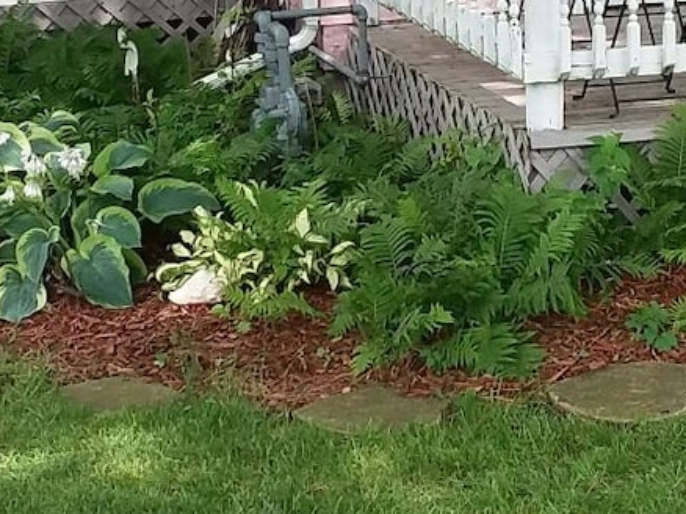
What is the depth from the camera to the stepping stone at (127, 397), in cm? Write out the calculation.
Opposite edges: (61, 397), (177, 392)
Real size across the view ≈ 34.2 cm
Apparent size = √((177 - 61)² + (397 - 392)²) = 116 px
Focal length ≈ 1820 px
Distance = focal length × real size / apparent size = 1820 × 34.2 / 116 = 536.6 cm
